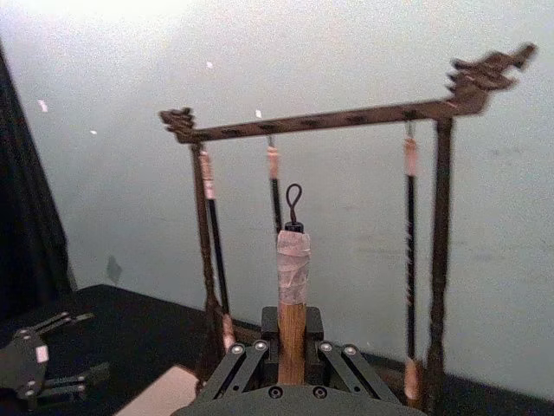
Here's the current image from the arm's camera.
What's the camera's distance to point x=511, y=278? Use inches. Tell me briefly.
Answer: The distance between the lens and point x=511, y=278 is 15.1 inches.
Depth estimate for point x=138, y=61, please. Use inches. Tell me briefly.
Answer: The estimated depth of point x=138, y=61 from the camera is 23.8 inches.
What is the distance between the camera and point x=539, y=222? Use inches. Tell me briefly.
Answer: Point x=539, y=222 lies at roughly 14.0 inches from the camera.
